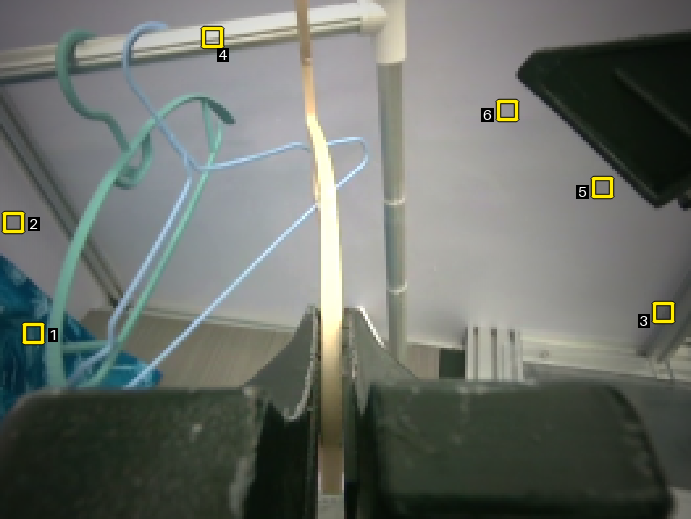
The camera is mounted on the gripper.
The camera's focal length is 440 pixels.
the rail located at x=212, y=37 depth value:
29.3 centimeters
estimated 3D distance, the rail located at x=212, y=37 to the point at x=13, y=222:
62.6 centimeters
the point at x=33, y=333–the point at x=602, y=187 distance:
74.7 centimeters
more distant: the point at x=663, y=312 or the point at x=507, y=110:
the point at x=663, y=312
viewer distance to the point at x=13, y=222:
71.2 centimeters
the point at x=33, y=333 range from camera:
55.2 centimeters
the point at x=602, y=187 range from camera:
54.6 centimeters
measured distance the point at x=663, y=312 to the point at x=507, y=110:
41.3 centimeters
